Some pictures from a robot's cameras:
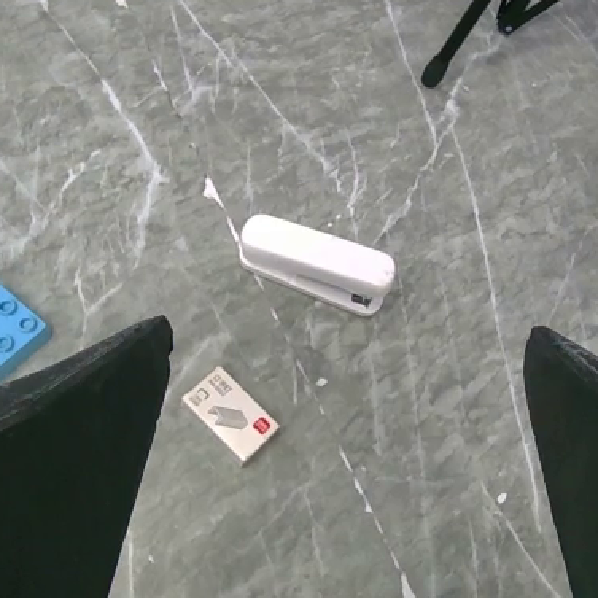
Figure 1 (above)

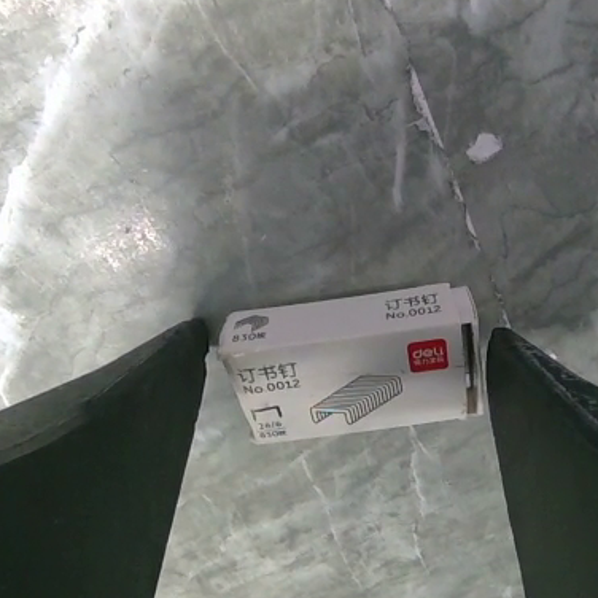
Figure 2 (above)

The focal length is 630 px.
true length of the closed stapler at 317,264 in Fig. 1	10.5 cm
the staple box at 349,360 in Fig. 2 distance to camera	13.7 cm
